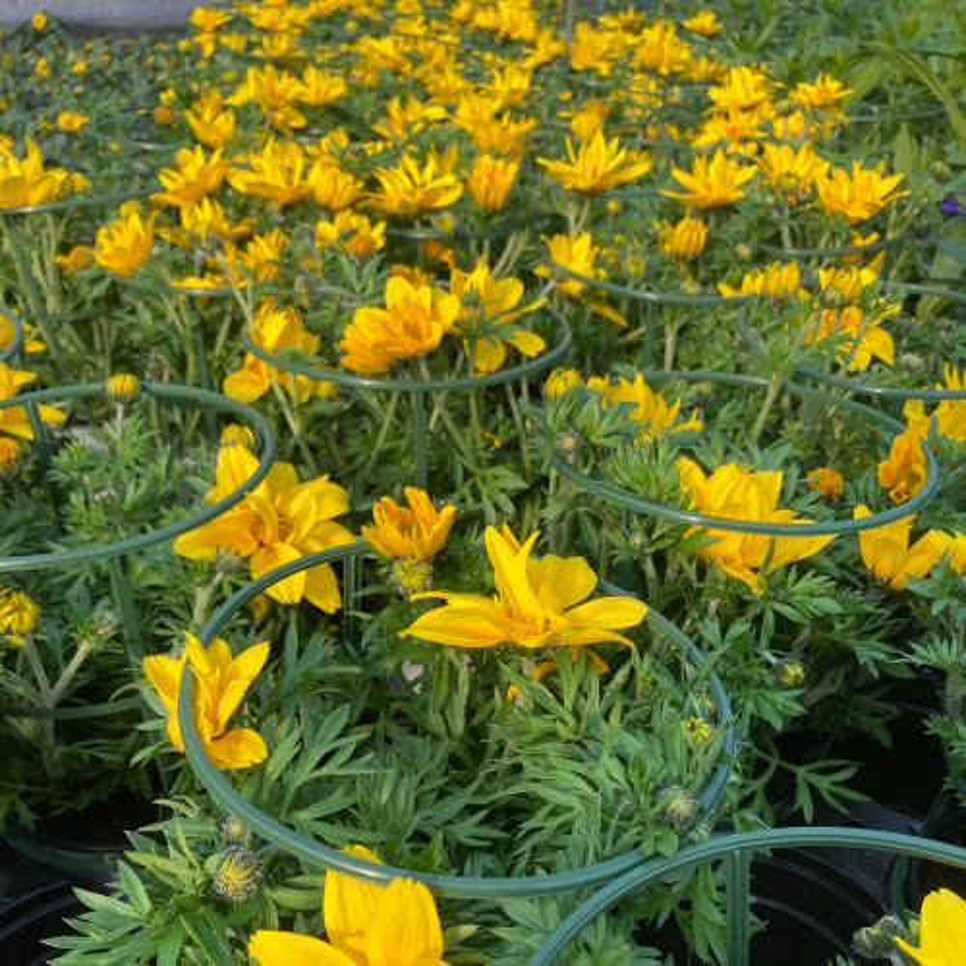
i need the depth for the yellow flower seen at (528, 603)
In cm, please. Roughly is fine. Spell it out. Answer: forty-two centimetres
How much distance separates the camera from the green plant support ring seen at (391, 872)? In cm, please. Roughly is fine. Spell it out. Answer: thirty-five centimetres
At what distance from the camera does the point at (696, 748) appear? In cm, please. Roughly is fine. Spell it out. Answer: thirty-eight centimetres
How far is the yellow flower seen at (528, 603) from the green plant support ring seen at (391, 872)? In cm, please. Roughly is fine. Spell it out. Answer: ten centimetres
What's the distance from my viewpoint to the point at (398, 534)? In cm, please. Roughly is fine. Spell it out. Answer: forty-eight centimetres
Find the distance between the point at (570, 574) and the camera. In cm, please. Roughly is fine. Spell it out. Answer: forty-four centimetres
